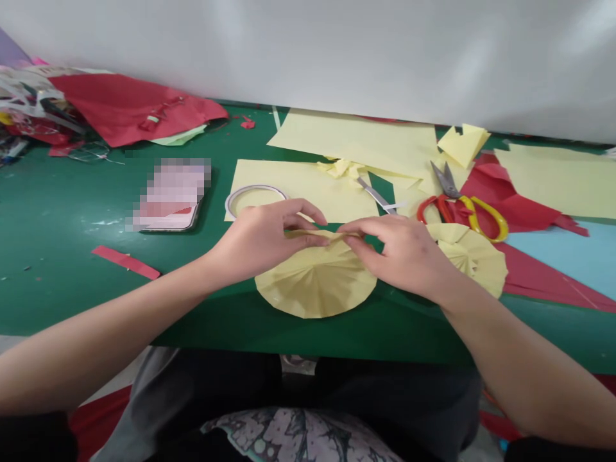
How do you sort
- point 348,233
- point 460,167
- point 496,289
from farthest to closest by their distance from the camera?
point 460,167, point 496,289, point 348,233

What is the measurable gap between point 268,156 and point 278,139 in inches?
1.67

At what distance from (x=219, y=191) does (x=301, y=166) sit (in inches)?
5.38

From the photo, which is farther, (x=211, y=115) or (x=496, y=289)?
(x=211, y=115)

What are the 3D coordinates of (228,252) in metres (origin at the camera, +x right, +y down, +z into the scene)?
(-0.057, 0.021, 0.149)

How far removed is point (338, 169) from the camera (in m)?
0.325

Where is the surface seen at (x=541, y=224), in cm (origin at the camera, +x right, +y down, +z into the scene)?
(32.9, -1.3, 29.7)

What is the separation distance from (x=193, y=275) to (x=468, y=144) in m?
0.468

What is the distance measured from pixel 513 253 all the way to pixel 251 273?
0.341 metres

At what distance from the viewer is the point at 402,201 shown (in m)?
0.315

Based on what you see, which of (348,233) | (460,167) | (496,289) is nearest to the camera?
(348,233)

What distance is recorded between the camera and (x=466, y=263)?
0.238 m

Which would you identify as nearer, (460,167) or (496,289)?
(496,289)

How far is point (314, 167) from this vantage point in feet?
1.080

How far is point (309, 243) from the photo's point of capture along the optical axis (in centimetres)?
19.0

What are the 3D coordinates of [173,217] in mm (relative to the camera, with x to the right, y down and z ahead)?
(-168, -21, 257)

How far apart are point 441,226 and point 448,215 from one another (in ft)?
0.145

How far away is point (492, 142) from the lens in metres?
0.408

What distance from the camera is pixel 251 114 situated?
398 millimetres

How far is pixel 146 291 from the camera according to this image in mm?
146

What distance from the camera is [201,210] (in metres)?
0.276

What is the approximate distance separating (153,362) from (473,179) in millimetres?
575
